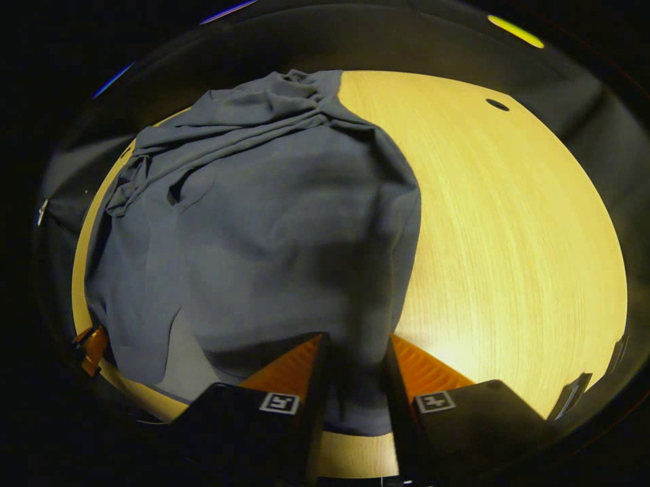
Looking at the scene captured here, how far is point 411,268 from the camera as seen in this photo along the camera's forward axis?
0.505 ft

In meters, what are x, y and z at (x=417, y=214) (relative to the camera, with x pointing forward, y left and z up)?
(0.166, -0.075, 0.027)

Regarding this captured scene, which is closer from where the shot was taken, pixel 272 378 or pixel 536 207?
pixel 272 378

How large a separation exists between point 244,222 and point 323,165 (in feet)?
0.32

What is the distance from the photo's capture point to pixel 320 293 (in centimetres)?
15.3

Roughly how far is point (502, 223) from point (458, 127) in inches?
7.00

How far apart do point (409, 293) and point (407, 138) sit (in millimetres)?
202

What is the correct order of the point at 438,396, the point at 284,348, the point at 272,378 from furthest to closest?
1. the point at 284,348
2. the point at 272,378
3. the point at 438,396

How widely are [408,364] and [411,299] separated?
0.209 ft

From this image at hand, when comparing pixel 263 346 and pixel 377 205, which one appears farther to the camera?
pixel 377 205

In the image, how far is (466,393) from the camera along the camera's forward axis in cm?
5.4

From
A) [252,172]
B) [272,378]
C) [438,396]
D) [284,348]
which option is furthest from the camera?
[252,172]

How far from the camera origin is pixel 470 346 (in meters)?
0.12

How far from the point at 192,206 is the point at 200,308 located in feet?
0.38

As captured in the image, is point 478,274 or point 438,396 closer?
point 438,396

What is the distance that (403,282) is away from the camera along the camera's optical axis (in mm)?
150

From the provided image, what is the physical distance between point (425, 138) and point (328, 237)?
187mm

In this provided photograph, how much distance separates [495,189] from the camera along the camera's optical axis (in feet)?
0.58

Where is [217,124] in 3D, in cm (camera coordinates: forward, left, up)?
(24.0, 16.0, 19.0)

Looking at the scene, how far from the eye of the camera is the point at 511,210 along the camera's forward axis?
164 mm

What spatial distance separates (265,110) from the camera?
222 mm

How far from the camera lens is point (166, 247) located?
0.571ft

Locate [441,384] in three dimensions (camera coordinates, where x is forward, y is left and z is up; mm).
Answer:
(70, -52, -76)
